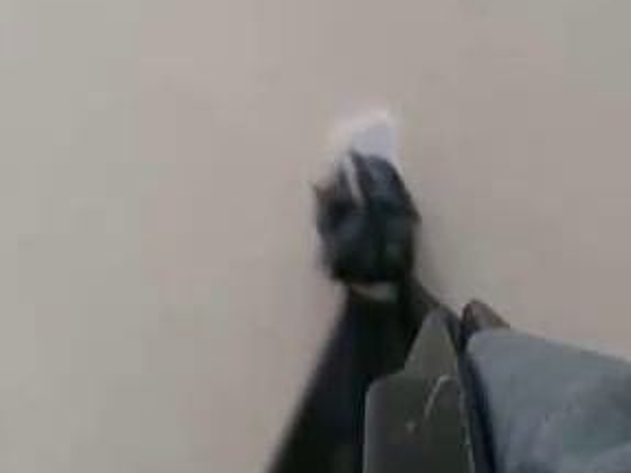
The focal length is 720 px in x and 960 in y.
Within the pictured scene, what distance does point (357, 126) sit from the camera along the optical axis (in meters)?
0.508

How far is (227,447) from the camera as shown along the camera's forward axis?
1.777ft

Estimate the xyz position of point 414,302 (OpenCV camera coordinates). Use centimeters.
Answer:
(6.6, 3.3, 47.0)

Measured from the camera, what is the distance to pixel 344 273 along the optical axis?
481 mm

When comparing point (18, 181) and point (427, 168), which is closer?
point (427, 168)

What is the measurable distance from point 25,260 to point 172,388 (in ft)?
0.559

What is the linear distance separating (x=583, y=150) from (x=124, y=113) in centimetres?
36.2

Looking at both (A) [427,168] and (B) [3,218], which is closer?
(A) [427,168]

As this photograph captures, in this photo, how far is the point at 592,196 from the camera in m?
0.418

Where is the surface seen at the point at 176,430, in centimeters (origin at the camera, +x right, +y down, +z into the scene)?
(-10.7, 11.4, 56.1)

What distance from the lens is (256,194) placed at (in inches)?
21.67

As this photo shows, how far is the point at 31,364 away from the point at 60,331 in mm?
39

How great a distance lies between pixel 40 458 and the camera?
0.619m

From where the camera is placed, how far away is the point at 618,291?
16.10 inches

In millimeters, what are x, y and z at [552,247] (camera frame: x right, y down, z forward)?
(146, 5, 429)

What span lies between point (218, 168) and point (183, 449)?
166 mm

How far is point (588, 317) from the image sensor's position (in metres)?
0.418

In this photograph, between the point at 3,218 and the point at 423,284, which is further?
the point at 3,218

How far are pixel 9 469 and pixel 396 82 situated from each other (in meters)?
0.421

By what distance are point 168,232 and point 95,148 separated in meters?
0.088

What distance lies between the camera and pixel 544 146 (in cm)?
43.4
